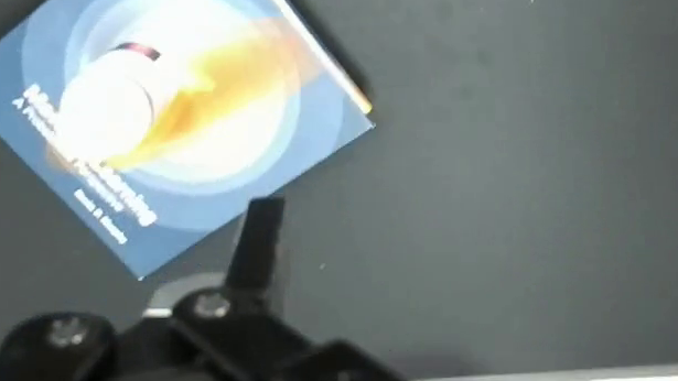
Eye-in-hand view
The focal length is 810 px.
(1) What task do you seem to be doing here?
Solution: I seem to be working near some items on a dark grey surface, possibly to pick one up.
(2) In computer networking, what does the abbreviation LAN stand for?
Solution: Local area network
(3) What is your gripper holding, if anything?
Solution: Nothing that I can clearly see
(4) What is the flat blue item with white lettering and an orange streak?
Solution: A book
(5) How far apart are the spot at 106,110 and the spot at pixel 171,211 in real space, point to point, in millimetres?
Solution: roughly 141 mm
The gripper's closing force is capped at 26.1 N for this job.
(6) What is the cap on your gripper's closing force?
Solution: 26.1 N
